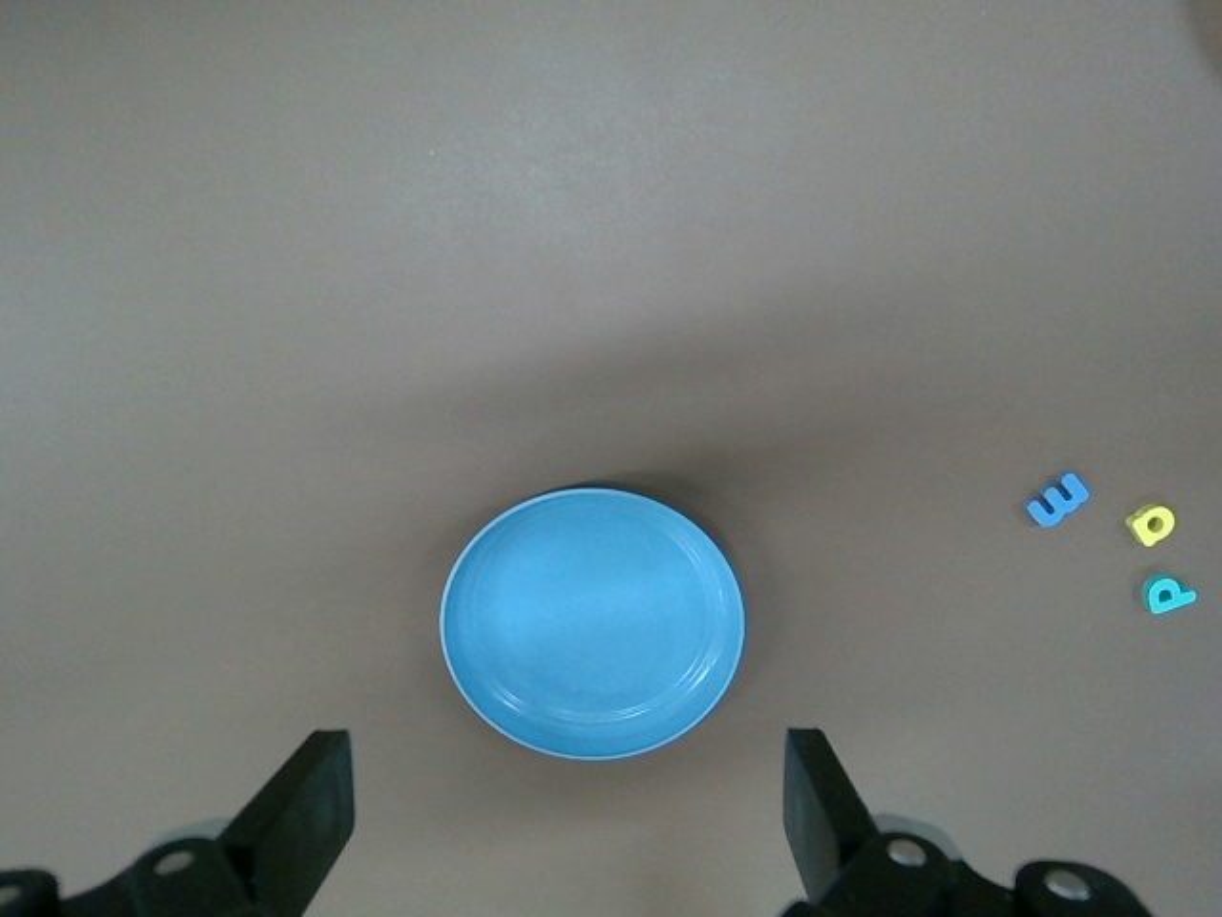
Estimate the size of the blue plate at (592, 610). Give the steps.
Actual size ≈ 19.6 cm
Opposite edges: (442, 623), (743, 623)
Size in pixels = 743 - 442 = 301 px
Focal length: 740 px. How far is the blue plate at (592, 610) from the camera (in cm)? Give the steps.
Depth = focal length × actual size / size in pixels = 740 × 19.6 / 301 = 48.2 cm
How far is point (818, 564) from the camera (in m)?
0.497
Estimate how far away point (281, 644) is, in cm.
50.7
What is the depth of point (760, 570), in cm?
49.8
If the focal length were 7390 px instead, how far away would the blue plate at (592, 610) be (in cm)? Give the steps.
Depth = focal length × actual size / size in pixels = 7390 × 19.6 / 301 = 481.2 cm
